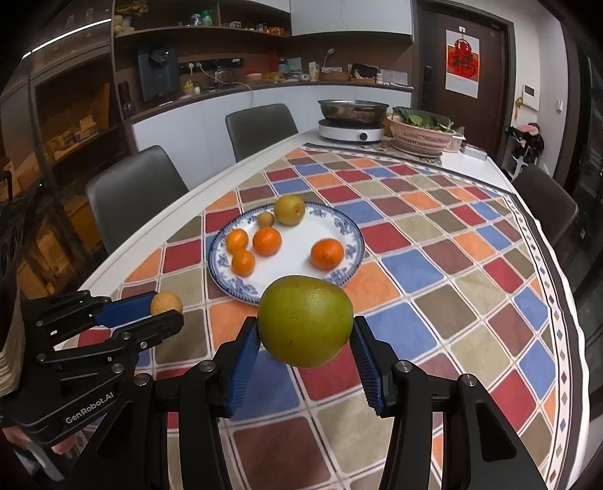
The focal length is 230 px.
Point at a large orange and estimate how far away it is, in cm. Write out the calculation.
Pixel: (267, 239)
Opposite edges: (256, 252), (277, 231)
Size in pixels = √((277 - 256)² + (252 - 231)²) = 30 px
Physical size ≈ 3.9 cm
Depth = focal length · physical size / size in pixels = 230 · 3.9 / 30 = 29.9 cm
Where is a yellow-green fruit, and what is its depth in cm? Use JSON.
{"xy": [304, 315], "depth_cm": 9.8}
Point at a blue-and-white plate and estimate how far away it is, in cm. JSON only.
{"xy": [323, 222], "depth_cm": 36.8}
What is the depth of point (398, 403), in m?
0.06
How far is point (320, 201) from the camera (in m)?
0.43
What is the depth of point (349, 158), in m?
0.62
